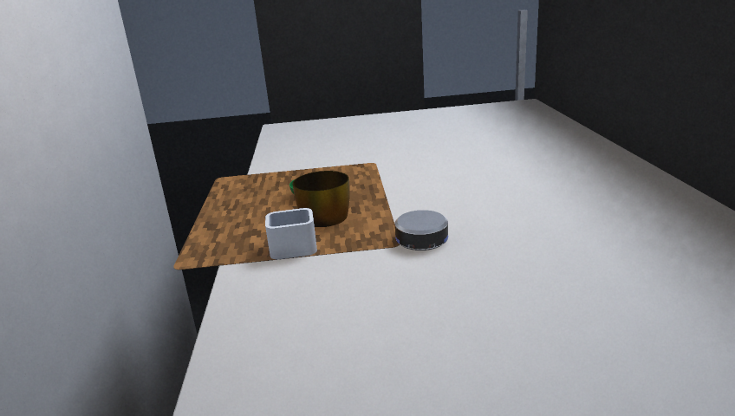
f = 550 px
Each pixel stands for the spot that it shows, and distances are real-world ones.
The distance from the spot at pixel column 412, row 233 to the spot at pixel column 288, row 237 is 19cm.
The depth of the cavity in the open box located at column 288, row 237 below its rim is 5cm.
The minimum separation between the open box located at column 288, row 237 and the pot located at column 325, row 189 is 3cm.
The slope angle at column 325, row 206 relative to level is 85 degrees.
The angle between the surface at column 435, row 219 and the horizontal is 0 degrees.
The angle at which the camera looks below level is 23 degrees.
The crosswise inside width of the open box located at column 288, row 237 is 5cm.
